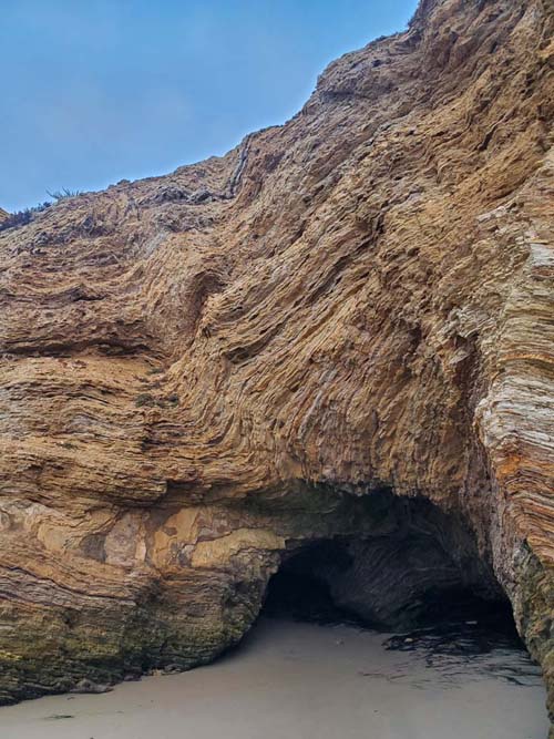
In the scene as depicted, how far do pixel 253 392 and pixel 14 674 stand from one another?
561 centimetres

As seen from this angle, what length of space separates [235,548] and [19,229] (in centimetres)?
1448

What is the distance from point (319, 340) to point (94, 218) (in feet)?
36.9

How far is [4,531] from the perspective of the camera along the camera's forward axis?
8719 millimetres

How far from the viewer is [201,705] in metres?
7.66

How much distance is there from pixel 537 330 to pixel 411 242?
10.4 ft

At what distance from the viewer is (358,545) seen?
11805 mm

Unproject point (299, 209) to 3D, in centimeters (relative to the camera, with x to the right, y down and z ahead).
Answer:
(51, -359, 1274)

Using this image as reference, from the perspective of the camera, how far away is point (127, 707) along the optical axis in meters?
7.63

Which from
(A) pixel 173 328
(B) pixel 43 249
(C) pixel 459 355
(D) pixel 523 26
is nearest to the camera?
(C) pixel 459 355

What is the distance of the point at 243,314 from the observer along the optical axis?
11.4m

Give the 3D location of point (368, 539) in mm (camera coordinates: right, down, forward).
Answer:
(1848, 3427, 11445)

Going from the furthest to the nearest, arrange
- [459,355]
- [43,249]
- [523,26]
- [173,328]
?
1. [43,249]
2. [173,328]
3. [523,26]
4. [459,355]

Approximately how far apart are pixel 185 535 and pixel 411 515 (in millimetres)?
4150

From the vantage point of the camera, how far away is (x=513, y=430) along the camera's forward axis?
5668mm

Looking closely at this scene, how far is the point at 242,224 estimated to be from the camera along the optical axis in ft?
47.5

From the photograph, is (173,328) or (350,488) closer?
(350,488)

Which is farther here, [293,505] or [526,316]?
[293,505]

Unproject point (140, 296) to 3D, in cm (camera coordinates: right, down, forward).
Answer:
(-347, -186, 1437)

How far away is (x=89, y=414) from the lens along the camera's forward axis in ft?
34.7

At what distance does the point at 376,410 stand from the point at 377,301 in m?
1.73

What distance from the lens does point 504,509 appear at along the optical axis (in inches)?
261

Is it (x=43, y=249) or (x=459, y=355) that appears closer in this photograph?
(x=459, y=355)
